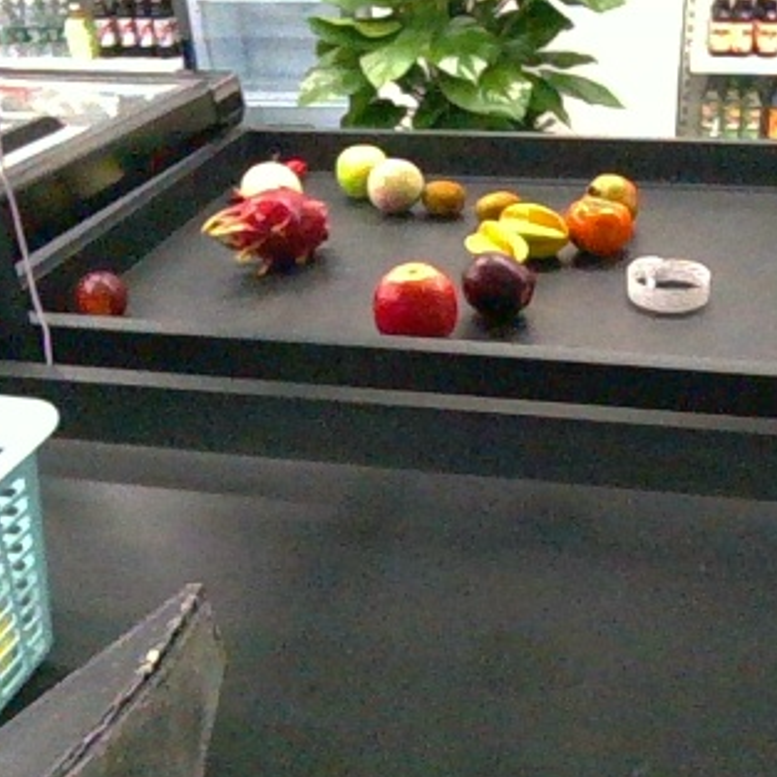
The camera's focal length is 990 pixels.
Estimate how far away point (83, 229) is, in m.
1.243
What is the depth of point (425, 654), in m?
0.697
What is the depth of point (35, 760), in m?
0.072
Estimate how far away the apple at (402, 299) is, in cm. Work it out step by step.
Actual size ≈ 9.2 cm
Edges: (373, 299), (458, 299)
Size in pixels = 458 − 373 = 85 px
Depth = focal length × actual size / size in pixels = 990 × 9.2 / 85 = 107.2 cm
